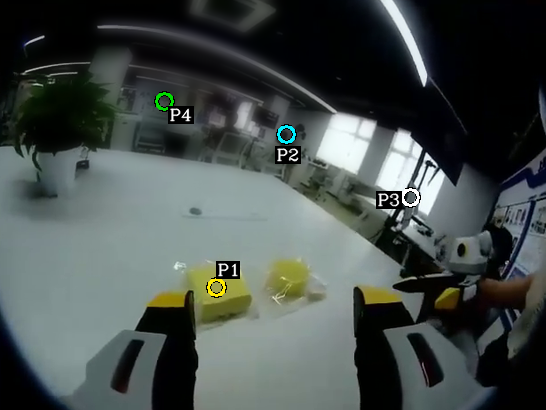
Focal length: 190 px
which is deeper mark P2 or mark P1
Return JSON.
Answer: {"result": "mark P2"}
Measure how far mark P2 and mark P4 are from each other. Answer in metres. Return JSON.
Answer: {"result_m": 4.39}
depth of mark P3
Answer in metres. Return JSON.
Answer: {"result_m": 0.79}
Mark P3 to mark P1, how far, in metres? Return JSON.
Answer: {"result_m": 0.97}
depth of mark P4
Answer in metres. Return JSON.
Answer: {"result_m": 4.51}
